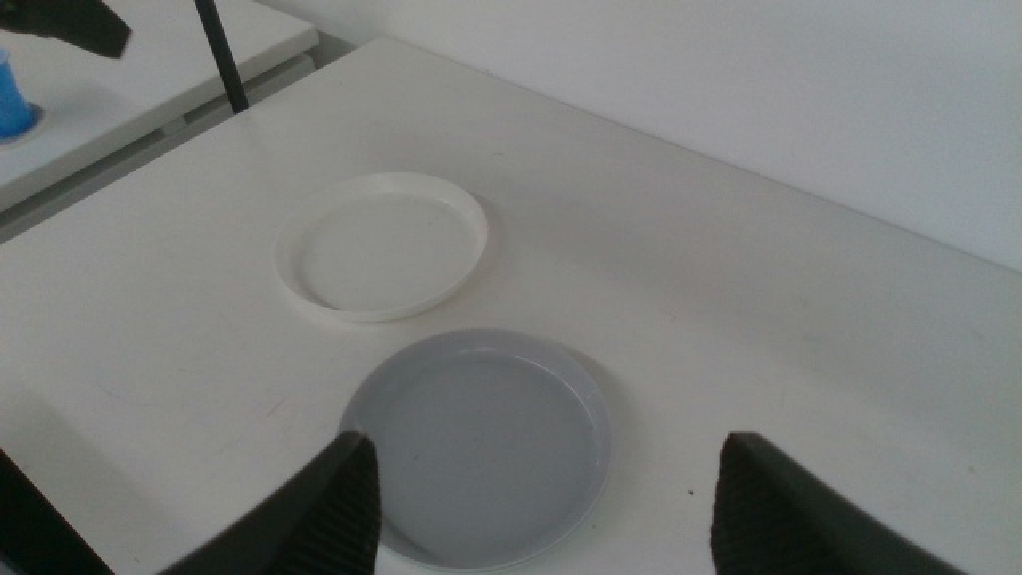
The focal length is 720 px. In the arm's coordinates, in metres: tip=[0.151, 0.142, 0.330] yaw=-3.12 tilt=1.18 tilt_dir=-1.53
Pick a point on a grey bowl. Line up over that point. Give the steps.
Grey bowl: at (479, 440)
Going straight down, the gripper lands: below the picture
Offset right in the picture ~ -0.046 m
Offset up in the picture ~ 0.227 m
Picture right, in the arm's axes = (cos(yaw), sin(yaw)) = (cos(-3.12), sin(-3.12)) = (-1.000, -0.022)
Picture up, in the arm's axes = (-sin(yaw), cos(yaw)) = (0.022, -1.000)
Move = offset right * picture right + offset up * picture up = -0.046 * (-1.000, -0.022) + 0.227 * (0.022, -1.000) = (0.051, -0.226) m
New position = tip + move = (0.151, 0.142) + (0.051, -0.226) = (0.202, -0.084) m
Length of the move = sqrt(0.051**2 + (-0.226)**2) = 0.232 m
Lined up to begin with (within 0.02 m)? 0.232 >= 0.02, so no
